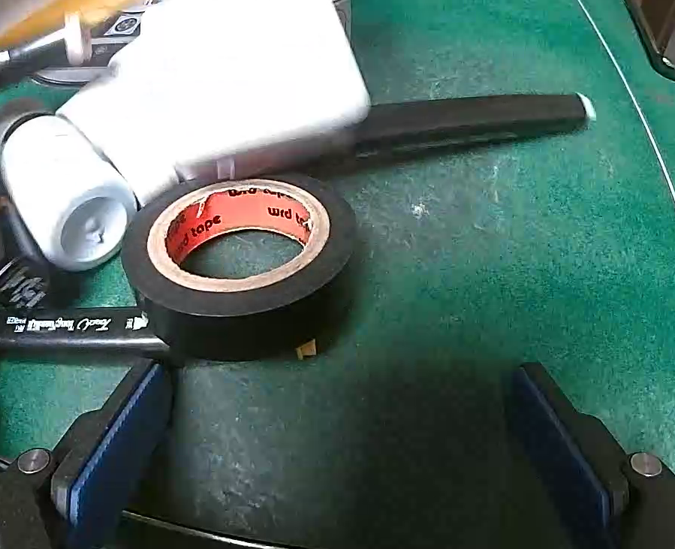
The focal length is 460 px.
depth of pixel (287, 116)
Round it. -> The estimated depth of pixel (287, 116) from the camera is 13 centimetres.
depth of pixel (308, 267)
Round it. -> The estimated depth of pixel (308, 267) from the camera is 12 centimetres.
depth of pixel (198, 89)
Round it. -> The estimated depth of pixel (198, 89) from the camera is 13 centimetres.
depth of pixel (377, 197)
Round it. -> The estimated depth of pixel (377, 197) from the camera is 17 centimetres.
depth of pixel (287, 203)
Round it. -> The estimated depth of pixel (287, 203) from the camera is 14 centimetres.
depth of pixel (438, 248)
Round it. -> The estimated depth of pixel (438, 248) from the camera is 16 centimetres.
